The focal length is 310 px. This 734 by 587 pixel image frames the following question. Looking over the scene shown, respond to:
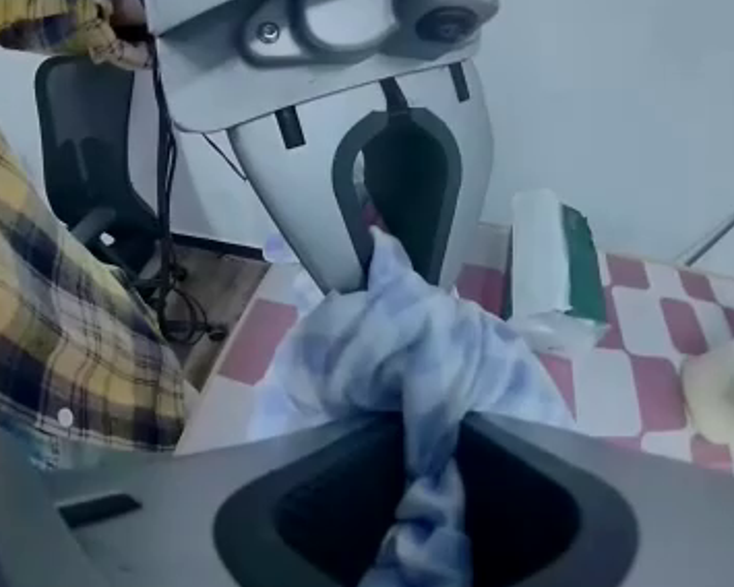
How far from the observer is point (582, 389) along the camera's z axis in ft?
0.803

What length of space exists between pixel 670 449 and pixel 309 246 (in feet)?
1.165

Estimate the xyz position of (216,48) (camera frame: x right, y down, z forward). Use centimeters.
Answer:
(-4.1, -5.9, 6.3)

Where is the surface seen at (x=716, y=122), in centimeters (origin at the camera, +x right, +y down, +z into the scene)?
(83.2, -39.8, 38.0)

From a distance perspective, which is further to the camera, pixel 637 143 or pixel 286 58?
pixel 637 143

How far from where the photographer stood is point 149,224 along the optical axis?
84.0cm

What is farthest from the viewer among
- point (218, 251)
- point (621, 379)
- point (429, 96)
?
point (218, 251)

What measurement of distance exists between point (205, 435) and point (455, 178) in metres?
0.277

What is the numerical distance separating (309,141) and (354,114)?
0.054 feet

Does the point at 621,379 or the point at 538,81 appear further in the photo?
the point at 538,81

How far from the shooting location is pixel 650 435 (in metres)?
0.208

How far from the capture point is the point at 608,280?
310mm

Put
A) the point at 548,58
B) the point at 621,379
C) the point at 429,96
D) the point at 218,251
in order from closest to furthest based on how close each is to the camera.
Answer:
the point at 429,96 → the point at 621,379 → the point at 548,58 → the point at 218,251

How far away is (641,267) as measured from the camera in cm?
31.5

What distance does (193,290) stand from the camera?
1.242 m

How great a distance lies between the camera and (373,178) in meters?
0.147

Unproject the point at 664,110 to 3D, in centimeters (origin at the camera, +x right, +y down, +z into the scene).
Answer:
(67.9, -41.8, 43.2)

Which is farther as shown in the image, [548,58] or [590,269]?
[548,58]

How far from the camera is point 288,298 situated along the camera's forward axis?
328 mm

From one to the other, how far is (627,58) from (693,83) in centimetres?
18.6

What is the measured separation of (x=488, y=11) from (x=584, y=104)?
0.741m

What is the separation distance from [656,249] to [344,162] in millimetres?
1133

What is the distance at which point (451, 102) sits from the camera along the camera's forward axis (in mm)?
97
